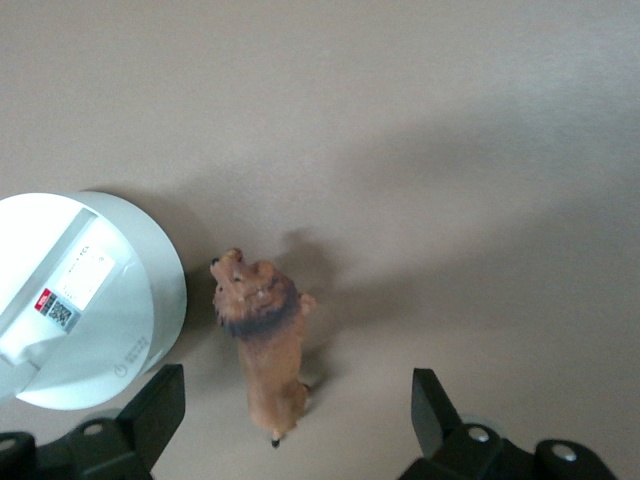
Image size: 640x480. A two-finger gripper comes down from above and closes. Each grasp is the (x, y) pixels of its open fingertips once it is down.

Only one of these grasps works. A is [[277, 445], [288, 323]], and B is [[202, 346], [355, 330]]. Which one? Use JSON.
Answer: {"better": "B", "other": "finger_hits_object"}

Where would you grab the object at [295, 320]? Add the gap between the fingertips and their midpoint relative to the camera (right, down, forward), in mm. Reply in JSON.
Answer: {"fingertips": [[226, 344], [330, 334]], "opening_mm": 50, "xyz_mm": [-22, 45, 182]}

